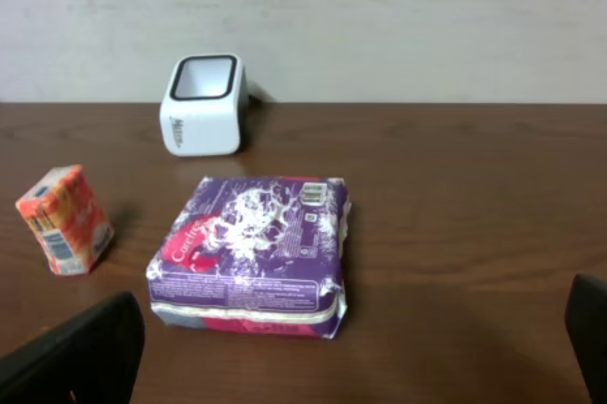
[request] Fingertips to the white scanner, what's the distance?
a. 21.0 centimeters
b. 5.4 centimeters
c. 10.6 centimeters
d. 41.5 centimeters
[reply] d
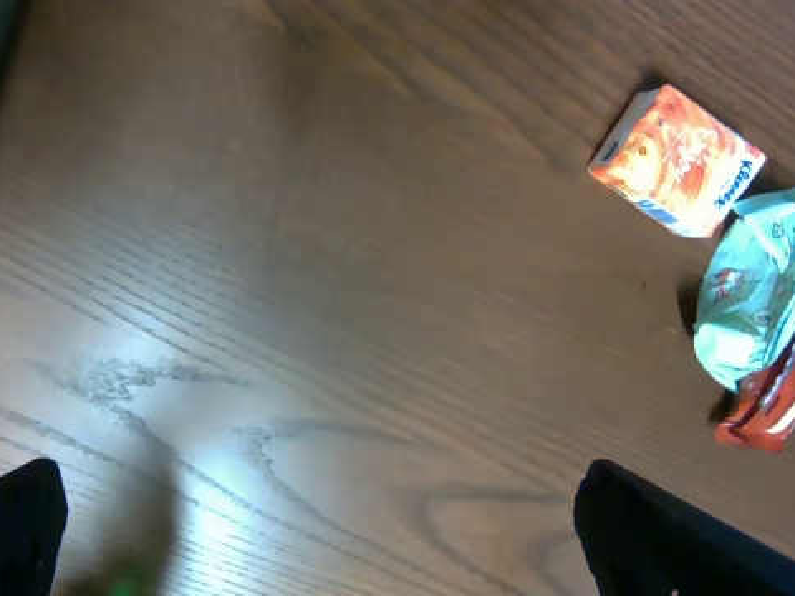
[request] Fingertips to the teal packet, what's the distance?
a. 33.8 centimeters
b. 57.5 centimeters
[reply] a
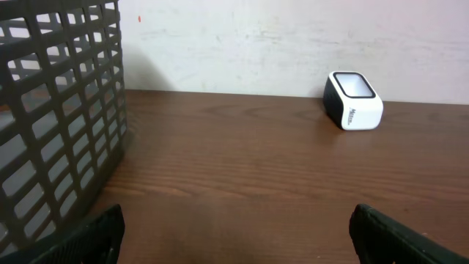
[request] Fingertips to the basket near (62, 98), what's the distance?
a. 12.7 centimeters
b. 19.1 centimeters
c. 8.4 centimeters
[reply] b
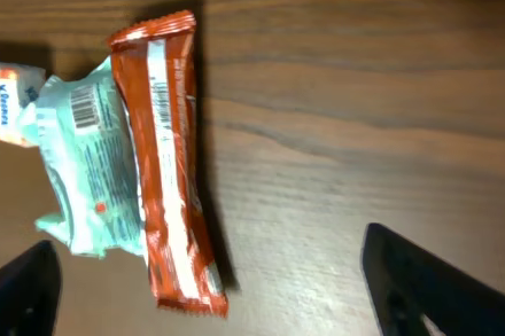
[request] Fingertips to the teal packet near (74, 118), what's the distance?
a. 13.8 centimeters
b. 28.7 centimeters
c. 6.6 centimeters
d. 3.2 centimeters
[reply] a
